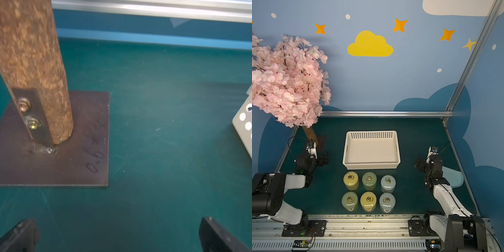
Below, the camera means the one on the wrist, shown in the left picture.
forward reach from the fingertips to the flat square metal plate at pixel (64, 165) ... 0.077 metres
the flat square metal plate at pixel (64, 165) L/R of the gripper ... left
